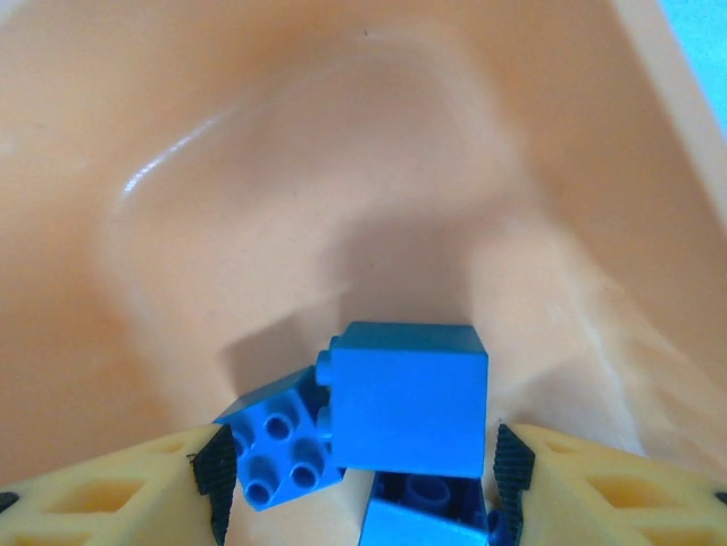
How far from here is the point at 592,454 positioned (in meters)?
0.075

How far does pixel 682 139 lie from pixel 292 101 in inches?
3.97

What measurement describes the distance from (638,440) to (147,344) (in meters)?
0.158

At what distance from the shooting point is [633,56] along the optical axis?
0.069 meters

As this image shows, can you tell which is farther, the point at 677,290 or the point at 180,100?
the point at 180,100

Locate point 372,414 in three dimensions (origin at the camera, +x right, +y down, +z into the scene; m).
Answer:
(0.002, 0.034, 0.110)

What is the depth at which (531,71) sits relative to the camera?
0.331 feet

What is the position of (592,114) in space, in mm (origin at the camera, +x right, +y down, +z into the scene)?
(45, -32, 87)

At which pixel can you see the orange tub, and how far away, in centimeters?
[341,171], 13.5 centimeters

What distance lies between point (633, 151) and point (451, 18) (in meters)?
0.062

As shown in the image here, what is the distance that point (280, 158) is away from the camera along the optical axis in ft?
0.449

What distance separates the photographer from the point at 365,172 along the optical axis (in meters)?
0.134

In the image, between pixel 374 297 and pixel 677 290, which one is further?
pixel 374 297

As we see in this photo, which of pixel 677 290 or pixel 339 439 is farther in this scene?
pixel 339 439

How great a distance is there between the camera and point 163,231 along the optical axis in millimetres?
145

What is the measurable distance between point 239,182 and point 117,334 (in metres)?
0.064

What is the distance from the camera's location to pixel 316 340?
14.4 cm

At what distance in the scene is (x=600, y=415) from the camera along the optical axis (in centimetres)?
13.4
